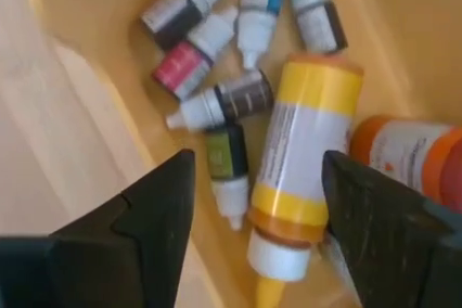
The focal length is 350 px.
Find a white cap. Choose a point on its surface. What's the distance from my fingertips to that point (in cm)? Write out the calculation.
Where the fingertips would meet: pixel (258, 172), depth ≈ 10.9 cm
White cap: pixel (279, 261), depth ≈ 14.5 cm
Forward = object depth - fingertip depth = 14.5 - 10.9 = 3.6 cm
Right of the fingertips ≈ 1.2 cm
Down from the fingertips ≈ 4.3 cm
Distance = sqrt(forward^2 + right^2 + down^2) = sqrt(3.6^2 + 1.2^2 + 4.3^2) = 5.7 cm
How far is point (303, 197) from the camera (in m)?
0.141
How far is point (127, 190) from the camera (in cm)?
8.0
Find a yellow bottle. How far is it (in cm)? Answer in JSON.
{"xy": [322, 77], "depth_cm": 14.0}
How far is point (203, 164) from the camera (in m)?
0.167
